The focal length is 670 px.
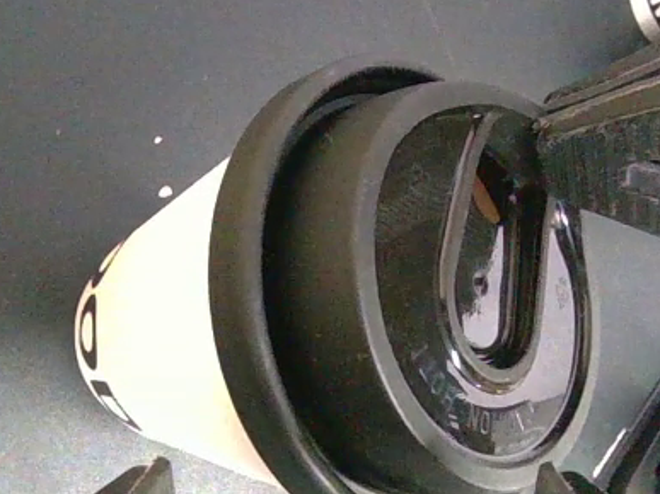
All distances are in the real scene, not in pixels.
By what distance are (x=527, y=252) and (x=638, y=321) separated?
321mm

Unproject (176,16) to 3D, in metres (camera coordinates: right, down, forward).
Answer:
(-0.053, -0.079, 0.235)

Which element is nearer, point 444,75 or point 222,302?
point 222,302

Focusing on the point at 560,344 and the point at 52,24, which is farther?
the point at 52,24

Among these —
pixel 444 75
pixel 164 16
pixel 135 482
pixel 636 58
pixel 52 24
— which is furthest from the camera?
pixel 444 75

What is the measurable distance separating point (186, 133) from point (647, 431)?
31.2cm

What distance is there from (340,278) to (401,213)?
0.02 meters

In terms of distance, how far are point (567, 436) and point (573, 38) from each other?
1.166 feet

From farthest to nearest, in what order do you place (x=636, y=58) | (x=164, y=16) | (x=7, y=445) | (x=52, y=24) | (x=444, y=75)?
(x=444, y=75), (x=164, y=16), (x=52, y=24), (x=7, y=445), (x=636, y=58)

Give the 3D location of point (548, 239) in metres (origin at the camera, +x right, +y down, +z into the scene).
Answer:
(0.042, -0.001, 0.128)

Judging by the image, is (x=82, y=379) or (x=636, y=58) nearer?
(x=636, y=58)

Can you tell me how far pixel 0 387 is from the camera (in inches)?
6.99

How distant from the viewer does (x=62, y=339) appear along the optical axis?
0.19 metres

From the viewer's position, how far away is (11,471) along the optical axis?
175mm

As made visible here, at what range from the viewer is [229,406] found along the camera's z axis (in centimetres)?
10.8

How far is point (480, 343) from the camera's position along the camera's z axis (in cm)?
11.1

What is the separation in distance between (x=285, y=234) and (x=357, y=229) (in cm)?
1.3

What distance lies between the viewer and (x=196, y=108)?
0.765ft

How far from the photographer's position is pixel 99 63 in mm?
214

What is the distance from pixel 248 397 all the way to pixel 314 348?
0.038 feet

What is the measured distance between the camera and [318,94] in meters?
0.11

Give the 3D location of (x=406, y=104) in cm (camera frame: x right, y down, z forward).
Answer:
(1.2, -2.2, 10.4)

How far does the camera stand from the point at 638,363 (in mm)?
394
